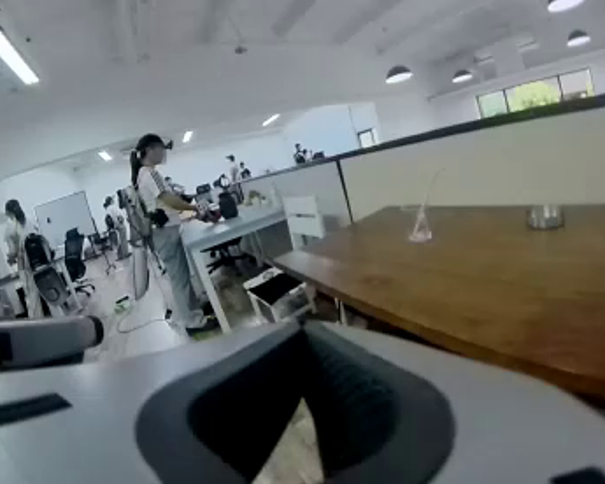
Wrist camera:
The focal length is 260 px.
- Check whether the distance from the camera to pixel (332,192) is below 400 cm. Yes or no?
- yes
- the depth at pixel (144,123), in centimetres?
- ~357.5 cm
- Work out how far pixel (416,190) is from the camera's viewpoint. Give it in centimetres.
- ~100.7 cm
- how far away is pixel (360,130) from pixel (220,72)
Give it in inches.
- ~123.0 in
